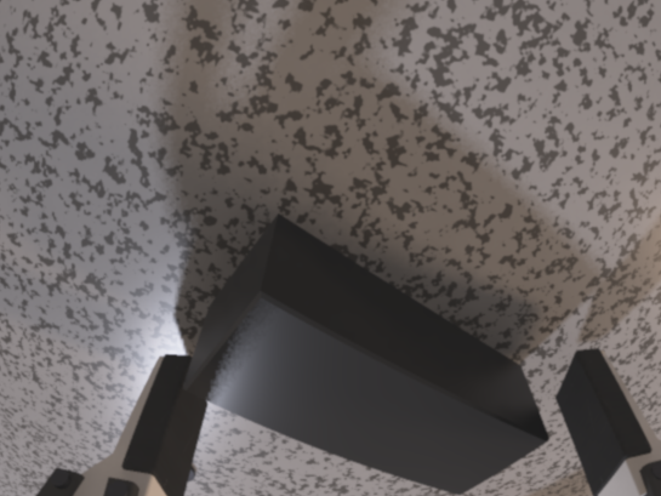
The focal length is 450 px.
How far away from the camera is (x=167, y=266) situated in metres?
0.109

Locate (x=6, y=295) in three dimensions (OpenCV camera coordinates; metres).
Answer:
(-0.101, 0.015, 0.116)

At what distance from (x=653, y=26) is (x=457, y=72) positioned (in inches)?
1.91

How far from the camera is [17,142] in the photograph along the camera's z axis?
9.1cm

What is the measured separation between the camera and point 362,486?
167 millimetres

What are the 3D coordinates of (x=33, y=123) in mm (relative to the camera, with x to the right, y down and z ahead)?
(-71, -29, 88)

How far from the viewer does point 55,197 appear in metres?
0.099

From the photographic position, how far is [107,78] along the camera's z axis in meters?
0.084

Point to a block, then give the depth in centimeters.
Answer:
(359, 368), 8.5 centimeters

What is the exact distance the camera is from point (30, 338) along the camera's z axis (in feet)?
0.413

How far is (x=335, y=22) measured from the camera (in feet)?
0.258

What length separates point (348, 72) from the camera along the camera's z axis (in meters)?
0.084

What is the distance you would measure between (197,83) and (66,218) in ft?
0.166
